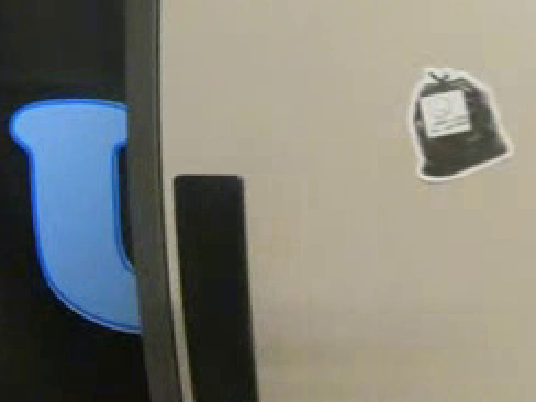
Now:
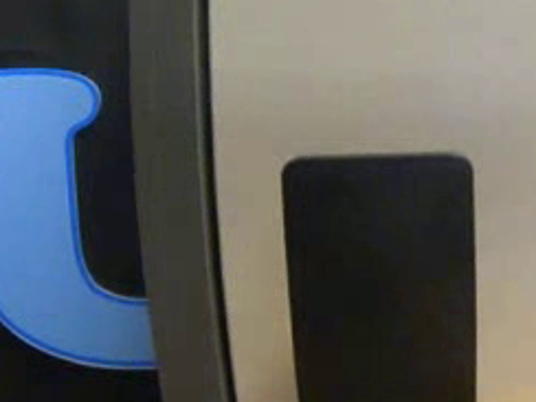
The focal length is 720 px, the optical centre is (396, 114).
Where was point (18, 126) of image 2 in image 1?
[75, 143]
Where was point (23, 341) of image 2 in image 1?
[75, 313]
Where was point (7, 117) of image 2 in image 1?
[66, 136]
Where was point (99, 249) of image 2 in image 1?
[134, 240]
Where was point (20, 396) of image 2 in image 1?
[64, 356]
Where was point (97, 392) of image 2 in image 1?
[126, 354]
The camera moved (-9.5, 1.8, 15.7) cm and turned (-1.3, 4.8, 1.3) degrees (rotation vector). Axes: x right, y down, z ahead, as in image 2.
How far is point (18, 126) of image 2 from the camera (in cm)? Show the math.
Match in image 1: (75, 143)
Lens distortion: too large to triangulate
Depth by eye ≈ 57.7 cm
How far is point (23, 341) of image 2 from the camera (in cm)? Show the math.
Match in image 1: (75, 313)
Lens distortion: too large to triangulate
Depth by eye ≈ 57.8 cm
